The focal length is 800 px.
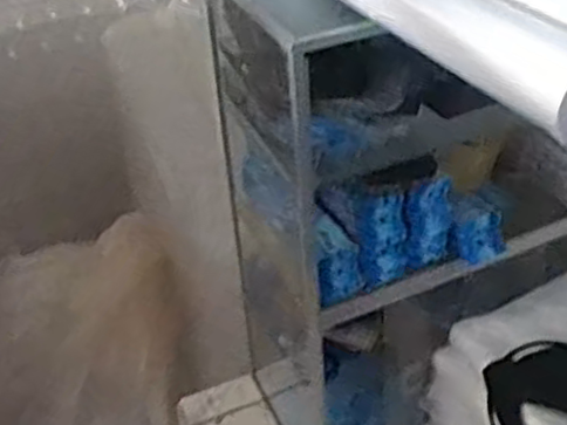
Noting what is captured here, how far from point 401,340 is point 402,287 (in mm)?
113

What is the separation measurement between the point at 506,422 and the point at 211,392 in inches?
18.02

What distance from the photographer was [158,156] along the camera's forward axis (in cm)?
173.1

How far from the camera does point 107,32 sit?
146.3cm

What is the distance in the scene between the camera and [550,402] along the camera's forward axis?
0.82m

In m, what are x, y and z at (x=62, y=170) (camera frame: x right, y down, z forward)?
(-0.441, -0.089, 1.660)

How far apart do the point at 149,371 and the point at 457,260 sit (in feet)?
2.20

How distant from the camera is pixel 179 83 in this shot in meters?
1.62

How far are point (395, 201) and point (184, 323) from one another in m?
0.60

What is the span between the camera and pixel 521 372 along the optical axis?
81.0 centimetres

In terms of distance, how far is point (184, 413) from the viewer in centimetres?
113.4

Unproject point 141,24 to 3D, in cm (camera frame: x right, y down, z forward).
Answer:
(-26.0, -34.9, 148.0)

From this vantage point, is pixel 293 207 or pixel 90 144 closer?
pixel 293 207

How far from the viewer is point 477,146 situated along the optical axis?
80.5 cm

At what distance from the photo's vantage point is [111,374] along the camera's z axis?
1370 mm

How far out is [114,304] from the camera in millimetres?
1361

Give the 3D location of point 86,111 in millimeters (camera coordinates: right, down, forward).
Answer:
(-378, -197, 1575)

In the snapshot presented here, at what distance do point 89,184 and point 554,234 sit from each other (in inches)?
42.44

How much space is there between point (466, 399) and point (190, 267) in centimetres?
53.6
